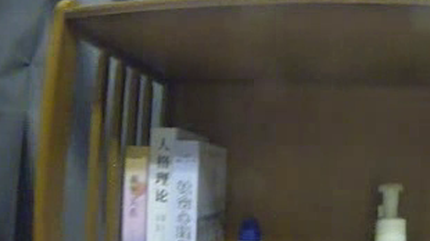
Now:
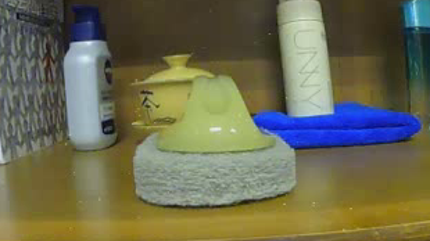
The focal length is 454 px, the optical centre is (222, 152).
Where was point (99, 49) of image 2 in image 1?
out of view
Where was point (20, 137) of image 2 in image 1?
out of view
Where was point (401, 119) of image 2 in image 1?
out of view
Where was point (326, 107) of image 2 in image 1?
out of view
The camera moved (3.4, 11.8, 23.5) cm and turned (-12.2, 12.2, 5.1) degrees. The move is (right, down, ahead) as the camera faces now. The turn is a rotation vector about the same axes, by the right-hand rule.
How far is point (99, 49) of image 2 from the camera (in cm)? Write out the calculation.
Same point in image 1: out of view, so can't triangulate
Depth by eye ≈ 37.1 cm
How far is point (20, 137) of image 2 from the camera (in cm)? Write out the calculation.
Same point in image 1: out of view, so can't triangulate
Depth by eye ≈ 35.8 cm
